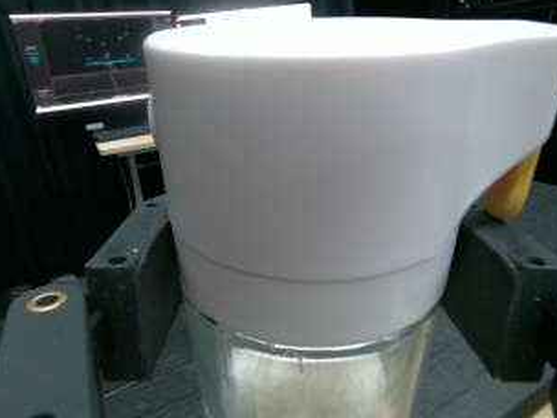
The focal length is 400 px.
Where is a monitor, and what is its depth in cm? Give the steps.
Pixel: (81, 46)
Endpoints: (91, 14), (93, 107)
Size in the image = √((93 - 91)² + (107 - 14)²) = 93 px
Real size ≈ 34.9 cm
Distance from the camera = focal length × real size / size in the image = 400 × 34.9 / 93 = 150.1 cm
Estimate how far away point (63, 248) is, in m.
1.88
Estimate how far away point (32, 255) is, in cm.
181.9
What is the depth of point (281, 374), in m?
0.06
